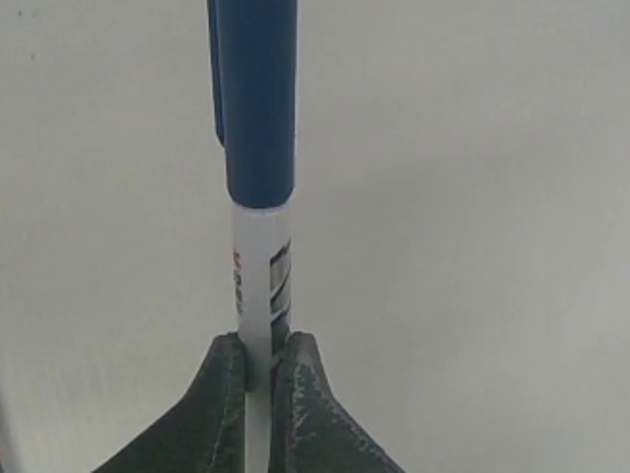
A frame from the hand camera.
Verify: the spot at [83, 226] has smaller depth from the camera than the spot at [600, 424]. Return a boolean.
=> true
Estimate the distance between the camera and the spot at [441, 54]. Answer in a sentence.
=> The camera is separated from the spot at [441, 54] by 30.1 cm.
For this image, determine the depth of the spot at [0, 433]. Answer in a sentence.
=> From the look of it, the spot at [0, 433] is 23.2 cm from the camera.
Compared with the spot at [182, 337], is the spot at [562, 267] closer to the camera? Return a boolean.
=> false
